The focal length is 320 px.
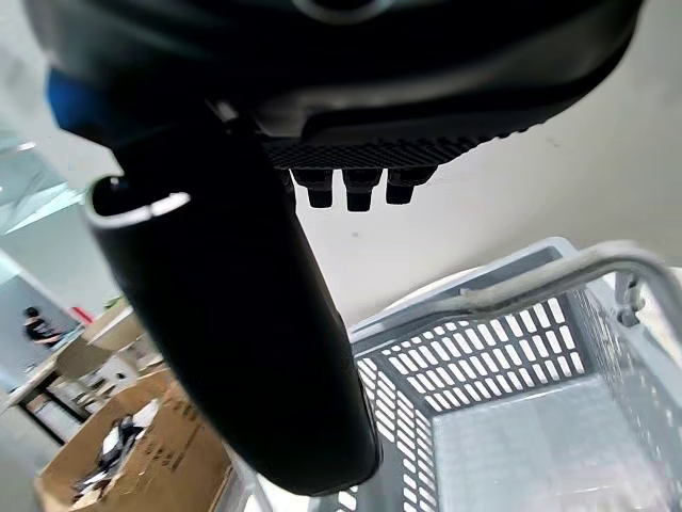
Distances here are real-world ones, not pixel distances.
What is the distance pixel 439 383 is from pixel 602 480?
0.592 ft

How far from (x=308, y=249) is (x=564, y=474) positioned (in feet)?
1.417

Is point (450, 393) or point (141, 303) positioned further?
point (450, 393)

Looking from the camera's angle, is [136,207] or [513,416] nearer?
[136,207]

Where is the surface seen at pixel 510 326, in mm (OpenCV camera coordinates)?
(201, 70, 377)

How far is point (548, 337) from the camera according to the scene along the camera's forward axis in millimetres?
375

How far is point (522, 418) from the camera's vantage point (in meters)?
0.404

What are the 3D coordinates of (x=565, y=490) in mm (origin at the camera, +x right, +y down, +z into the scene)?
(232, 228, 329)

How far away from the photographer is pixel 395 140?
0.225 feet

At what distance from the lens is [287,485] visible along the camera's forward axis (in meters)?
0.076

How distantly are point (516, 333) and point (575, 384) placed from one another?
10.8cm

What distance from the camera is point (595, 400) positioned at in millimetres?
374

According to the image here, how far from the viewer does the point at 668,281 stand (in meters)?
0.162

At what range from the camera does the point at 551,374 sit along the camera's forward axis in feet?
1.316

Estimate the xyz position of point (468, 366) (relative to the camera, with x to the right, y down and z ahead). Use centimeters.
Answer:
(16.6, 12.7, 41.4)

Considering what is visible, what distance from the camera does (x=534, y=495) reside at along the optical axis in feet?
1.118

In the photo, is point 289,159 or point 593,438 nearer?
point 289,159

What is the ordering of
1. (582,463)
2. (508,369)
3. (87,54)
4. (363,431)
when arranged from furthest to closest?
(508,369), (582,463), (363,431), (87,54)

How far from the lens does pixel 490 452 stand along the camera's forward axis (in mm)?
395

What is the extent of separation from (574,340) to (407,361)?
191 mm

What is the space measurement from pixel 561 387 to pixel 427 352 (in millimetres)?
171

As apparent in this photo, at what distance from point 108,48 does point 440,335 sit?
0.400 metres

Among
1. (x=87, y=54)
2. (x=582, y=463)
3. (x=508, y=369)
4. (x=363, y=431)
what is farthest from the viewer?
(x=508, y=369)
